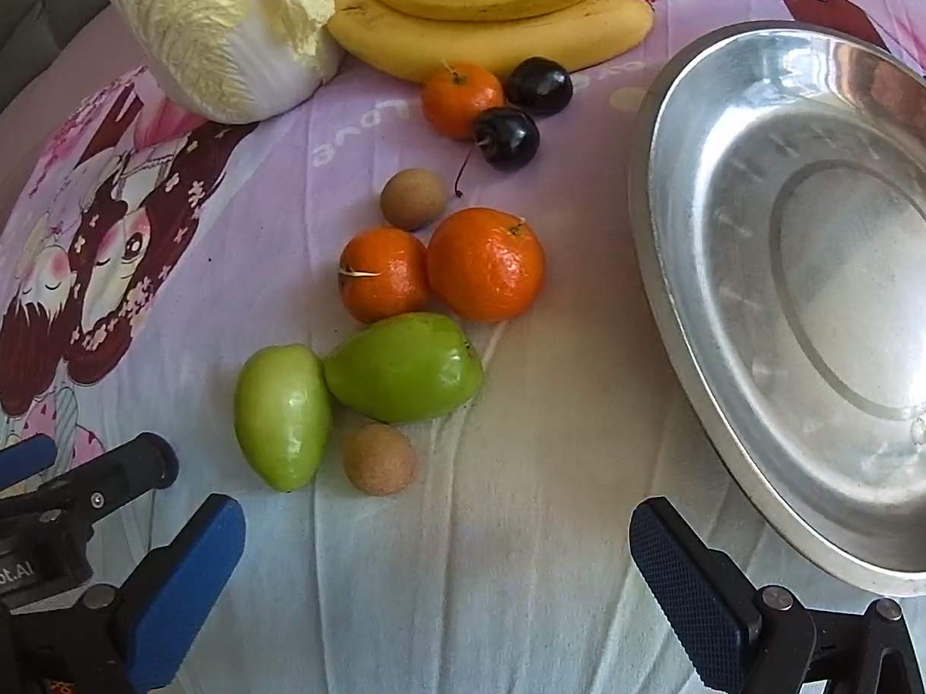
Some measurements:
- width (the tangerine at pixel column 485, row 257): 3.9 cm.
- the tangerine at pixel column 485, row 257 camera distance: 14.2 cm.
